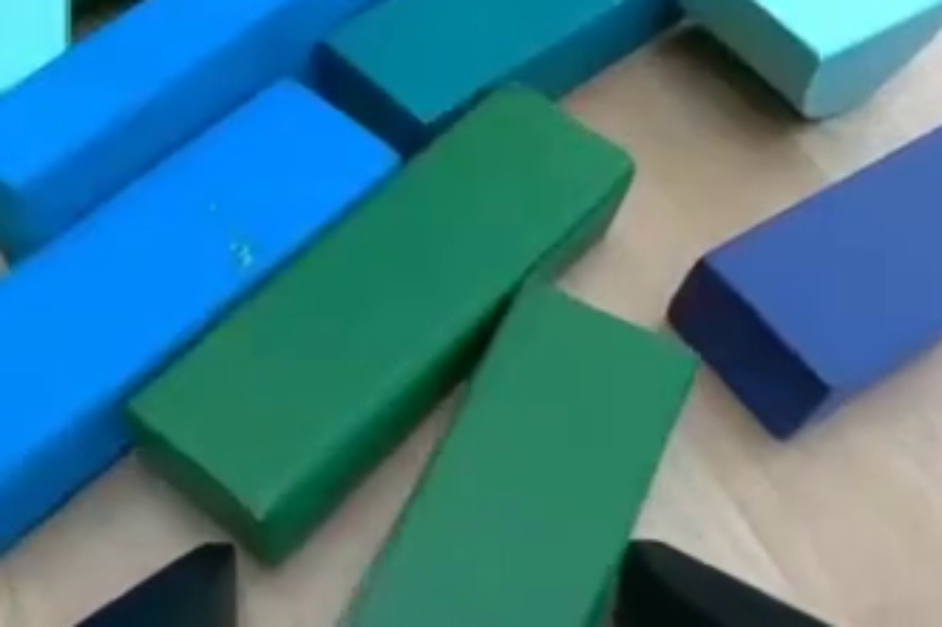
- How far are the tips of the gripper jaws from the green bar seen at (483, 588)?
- ~1.7 cm
